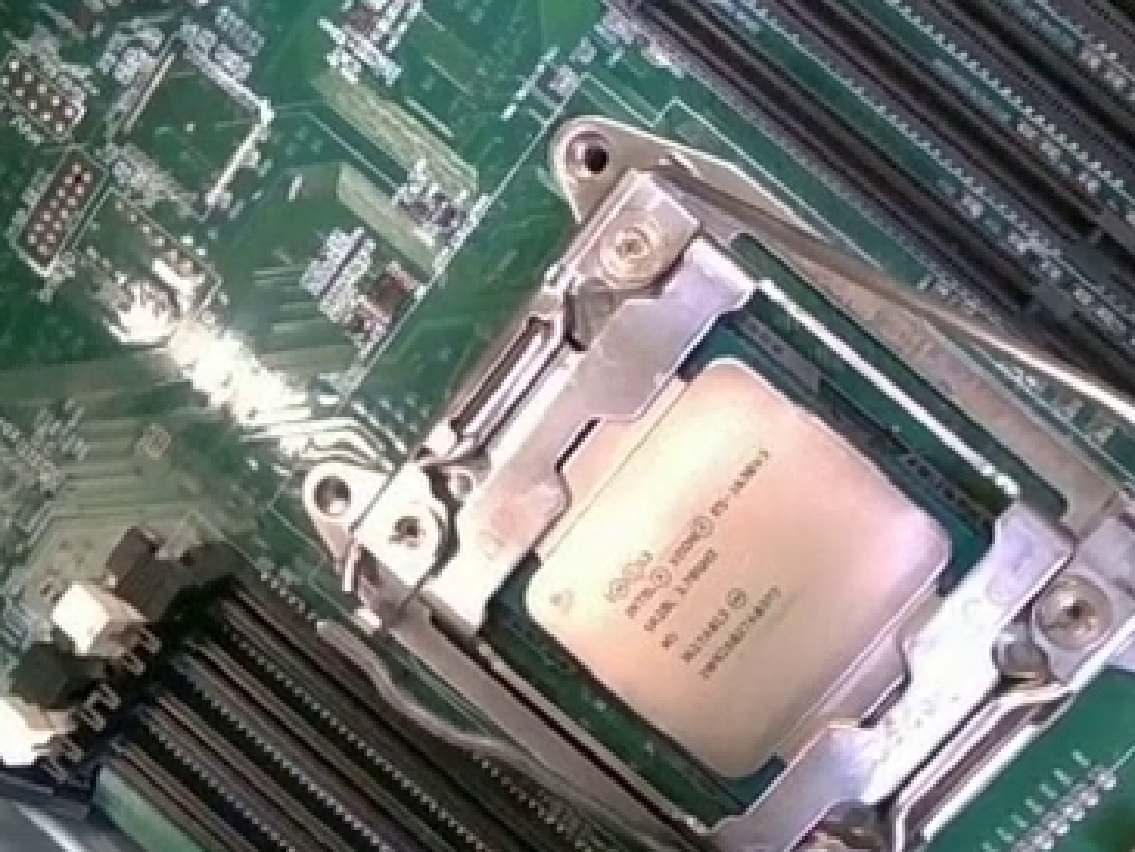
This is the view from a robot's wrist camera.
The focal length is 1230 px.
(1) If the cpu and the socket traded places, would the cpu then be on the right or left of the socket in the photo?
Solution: Left.
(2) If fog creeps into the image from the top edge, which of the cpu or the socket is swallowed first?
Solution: The socket.
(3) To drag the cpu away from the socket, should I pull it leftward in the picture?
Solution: No.
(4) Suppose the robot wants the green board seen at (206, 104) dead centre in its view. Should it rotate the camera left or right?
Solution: Left.
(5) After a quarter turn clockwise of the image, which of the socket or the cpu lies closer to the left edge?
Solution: The cpu.
